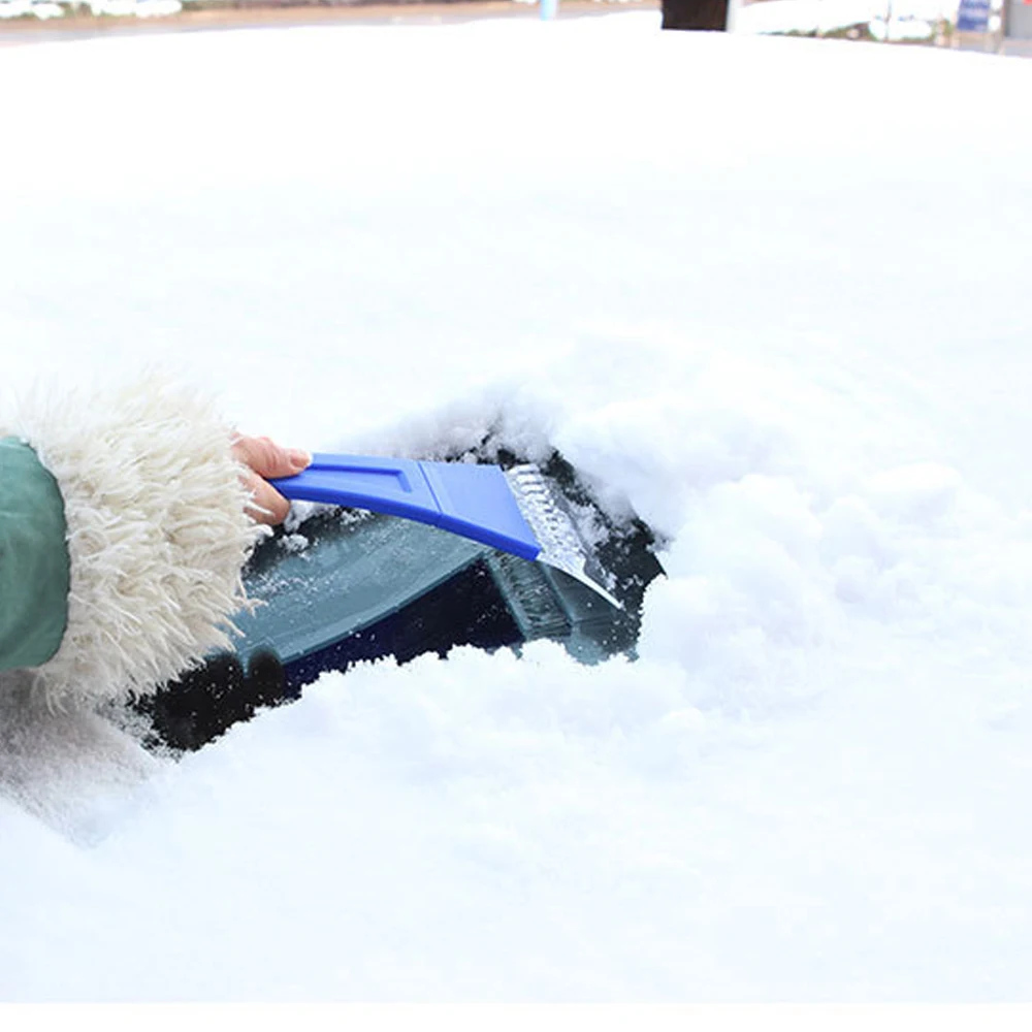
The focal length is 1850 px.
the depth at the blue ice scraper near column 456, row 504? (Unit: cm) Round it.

Maybe 107 cm.

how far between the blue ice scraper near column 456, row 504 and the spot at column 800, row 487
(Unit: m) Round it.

I get 0.20 m.

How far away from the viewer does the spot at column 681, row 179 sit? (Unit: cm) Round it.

The depth is 137 cm.

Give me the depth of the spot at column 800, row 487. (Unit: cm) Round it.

It's roughly 104 cm from the lens.

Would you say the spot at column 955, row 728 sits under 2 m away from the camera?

yes

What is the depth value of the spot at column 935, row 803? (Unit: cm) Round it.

Maybe 85 cm.

